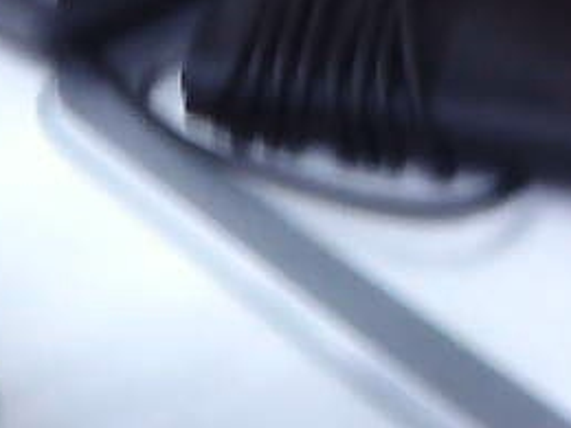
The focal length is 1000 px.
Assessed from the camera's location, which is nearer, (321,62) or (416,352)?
(416,352)

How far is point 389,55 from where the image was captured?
0.238 meters

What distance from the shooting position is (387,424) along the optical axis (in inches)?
7.65

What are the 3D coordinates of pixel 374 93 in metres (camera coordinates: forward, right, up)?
(0.235, 0.021, 0.028)

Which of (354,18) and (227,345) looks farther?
(354,18)

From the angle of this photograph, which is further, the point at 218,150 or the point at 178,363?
the point at 218,150

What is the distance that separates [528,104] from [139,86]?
9.9 cm

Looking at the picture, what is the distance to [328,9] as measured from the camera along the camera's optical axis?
0.815 feet

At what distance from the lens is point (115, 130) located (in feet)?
0.812

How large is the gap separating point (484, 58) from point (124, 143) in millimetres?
89

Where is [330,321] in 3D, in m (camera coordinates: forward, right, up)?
(0.206, 0.009, -0.022)

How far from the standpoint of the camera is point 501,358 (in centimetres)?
20.6

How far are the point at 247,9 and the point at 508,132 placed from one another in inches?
2.82

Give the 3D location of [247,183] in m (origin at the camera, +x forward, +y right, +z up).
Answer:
(0.238, -0.009, 0.007)

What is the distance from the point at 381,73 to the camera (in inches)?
9.31

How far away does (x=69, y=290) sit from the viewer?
0.217 m

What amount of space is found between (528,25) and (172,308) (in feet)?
0.360

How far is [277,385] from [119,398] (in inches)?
1.24

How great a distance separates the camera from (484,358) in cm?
20.1

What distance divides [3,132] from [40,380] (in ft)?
0.276

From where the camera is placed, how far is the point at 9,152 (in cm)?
25.2
